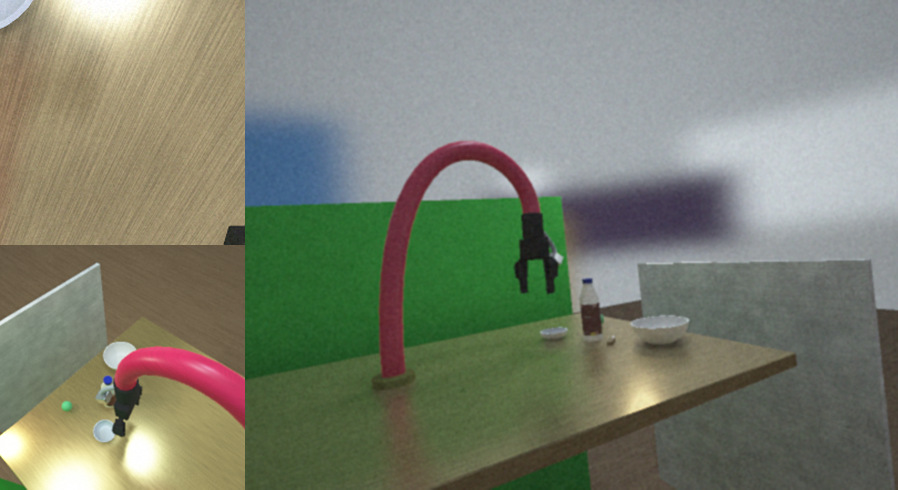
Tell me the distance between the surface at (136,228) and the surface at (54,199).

approximately 6.9 centimetres

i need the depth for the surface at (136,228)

approximately 28.5 centimetres

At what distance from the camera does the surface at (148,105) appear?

approximately 24.8 centimetres

